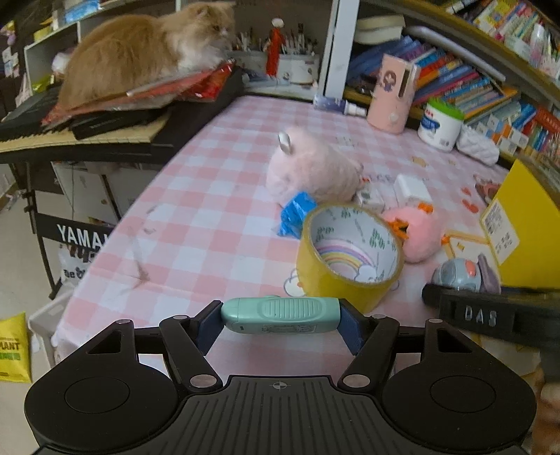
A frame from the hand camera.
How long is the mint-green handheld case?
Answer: 62 mm
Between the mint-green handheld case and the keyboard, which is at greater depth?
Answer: the keyboard
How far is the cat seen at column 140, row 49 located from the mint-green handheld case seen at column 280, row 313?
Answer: 535 mm
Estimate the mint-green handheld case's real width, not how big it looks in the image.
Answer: 19 mm
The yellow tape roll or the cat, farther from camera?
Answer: the cat
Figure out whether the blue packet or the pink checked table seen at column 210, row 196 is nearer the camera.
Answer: the blue packet
